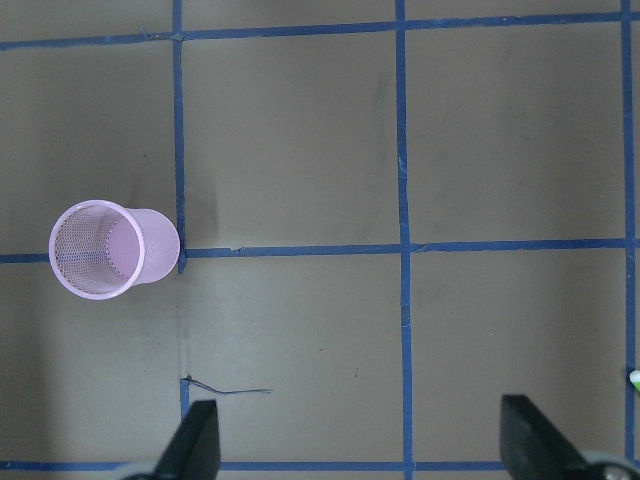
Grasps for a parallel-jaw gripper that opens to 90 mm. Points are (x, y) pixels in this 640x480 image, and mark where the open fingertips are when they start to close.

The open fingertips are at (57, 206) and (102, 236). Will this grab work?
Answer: Yes

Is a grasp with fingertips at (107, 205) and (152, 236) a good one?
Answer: No

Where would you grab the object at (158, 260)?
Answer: [[132, 254], [157, 290]]

